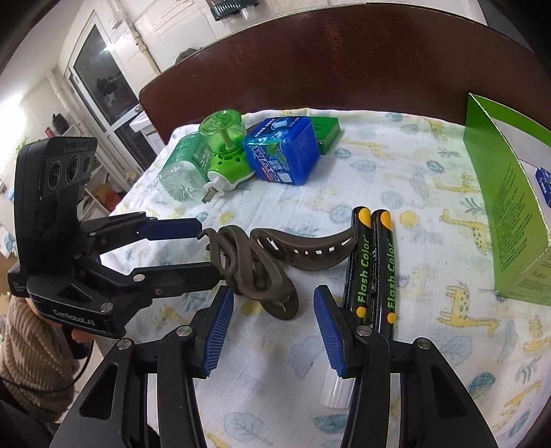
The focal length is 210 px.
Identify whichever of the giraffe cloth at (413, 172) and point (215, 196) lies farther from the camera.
I'd go with point (215, 196).
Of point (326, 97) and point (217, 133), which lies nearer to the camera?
Point (217, 133), I think.
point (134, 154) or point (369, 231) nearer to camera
I'd say point (369, 231).
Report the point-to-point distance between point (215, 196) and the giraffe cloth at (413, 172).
roughly 8.4 inches
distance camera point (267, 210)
That's 7.7 inches.
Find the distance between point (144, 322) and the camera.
Somewhere near 6.3 inches.
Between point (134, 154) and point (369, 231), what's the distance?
Approximately 89.8 inches.
